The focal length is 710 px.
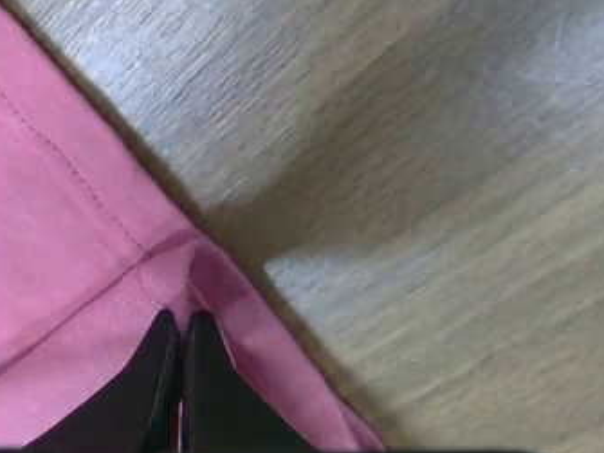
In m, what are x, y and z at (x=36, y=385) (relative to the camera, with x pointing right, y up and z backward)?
(-0.070, -0.042, -0.178)

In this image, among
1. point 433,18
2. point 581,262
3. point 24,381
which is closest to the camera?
point 433,18

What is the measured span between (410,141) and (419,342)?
1.88 inches

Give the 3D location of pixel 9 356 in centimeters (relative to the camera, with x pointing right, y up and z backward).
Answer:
(-7.6, -3.4, -17.5)

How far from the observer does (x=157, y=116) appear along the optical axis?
0.140m

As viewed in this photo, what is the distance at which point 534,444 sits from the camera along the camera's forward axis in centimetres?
17.1

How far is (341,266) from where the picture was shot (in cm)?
15.3

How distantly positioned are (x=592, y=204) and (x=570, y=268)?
0.014 m

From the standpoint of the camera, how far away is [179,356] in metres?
0.123

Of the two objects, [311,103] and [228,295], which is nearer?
[311,103]

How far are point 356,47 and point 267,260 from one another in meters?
0.050

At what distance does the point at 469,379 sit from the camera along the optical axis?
6.46 inches

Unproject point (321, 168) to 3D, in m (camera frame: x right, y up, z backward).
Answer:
(0.004, 0.011, -0.142)

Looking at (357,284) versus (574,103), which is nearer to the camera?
(574,103)

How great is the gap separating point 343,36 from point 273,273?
0.054 meters

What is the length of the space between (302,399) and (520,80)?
8.5 centimetres

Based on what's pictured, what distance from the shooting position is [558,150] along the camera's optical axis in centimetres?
13.5

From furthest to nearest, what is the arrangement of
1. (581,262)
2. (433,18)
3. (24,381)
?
(24,381) > (581,262) > (433,18)

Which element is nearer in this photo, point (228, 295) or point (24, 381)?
point (228, 295)

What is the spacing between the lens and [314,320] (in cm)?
16.1

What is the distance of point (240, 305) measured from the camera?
0.158 metres

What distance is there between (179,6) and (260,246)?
0.053 m

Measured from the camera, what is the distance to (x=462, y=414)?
169 millimetres
